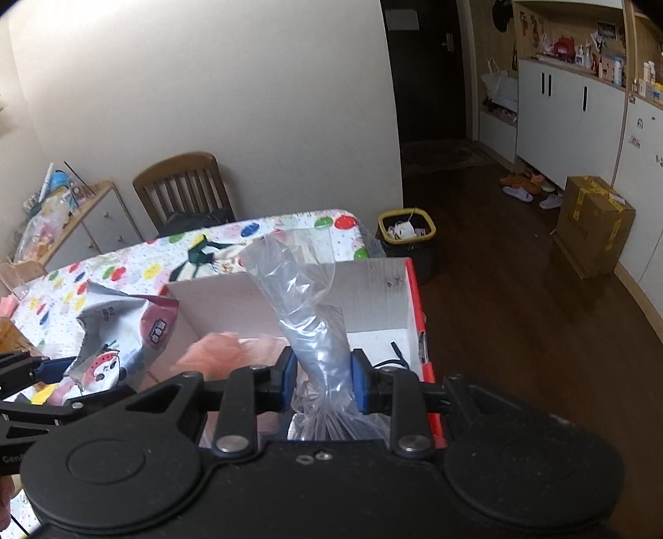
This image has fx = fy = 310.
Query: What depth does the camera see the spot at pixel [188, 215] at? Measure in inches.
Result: 45.8 inches
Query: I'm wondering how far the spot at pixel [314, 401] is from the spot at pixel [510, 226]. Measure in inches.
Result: 70.4 inches
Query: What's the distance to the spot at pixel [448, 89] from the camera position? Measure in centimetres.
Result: 217.0 centimetres
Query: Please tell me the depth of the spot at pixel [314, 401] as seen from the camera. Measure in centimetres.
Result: 13.6 centimetres
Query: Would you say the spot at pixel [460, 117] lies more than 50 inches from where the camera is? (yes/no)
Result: yes
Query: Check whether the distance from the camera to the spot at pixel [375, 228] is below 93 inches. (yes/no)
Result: yes
